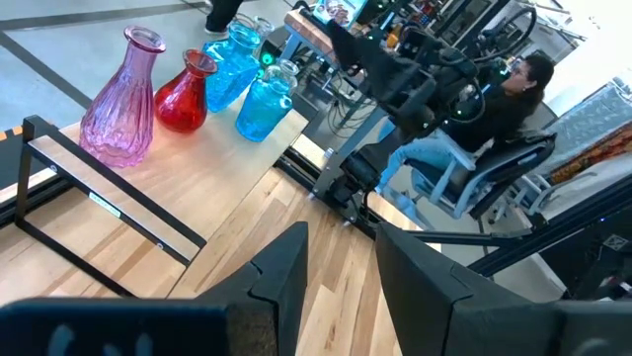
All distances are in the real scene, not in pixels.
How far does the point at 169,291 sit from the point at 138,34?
330mm

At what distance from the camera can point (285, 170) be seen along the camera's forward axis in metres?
0.753

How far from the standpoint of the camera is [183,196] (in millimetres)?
376

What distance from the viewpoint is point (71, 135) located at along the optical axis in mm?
338

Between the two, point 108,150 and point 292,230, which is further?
point 108,150

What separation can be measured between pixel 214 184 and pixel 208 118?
0.128 meters

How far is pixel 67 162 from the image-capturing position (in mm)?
310

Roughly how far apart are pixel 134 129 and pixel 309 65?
2.666 metres

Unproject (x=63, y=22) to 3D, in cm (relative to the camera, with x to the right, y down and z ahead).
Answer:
(-151.9, -94.6, 189.2)

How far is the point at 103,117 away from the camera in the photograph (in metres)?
0.315

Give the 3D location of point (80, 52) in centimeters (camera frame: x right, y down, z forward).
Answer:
(-135.8, -73.1, 180.9)

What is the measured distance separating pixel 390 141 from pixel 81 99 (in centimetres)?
167.9

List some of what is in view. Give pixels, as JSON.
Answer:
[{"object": "seated person", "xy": [494, 99]}]

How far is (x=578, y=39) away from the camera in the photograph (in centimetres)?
420.8

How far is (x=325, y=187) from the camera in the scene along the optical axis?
0.769 m

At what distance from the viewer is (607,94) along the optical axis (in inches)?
167.69

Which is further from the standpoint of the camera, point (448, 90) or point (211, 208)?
point (448, 90)

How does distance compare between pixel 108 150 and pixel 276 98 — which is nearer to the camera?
pixel 108 150
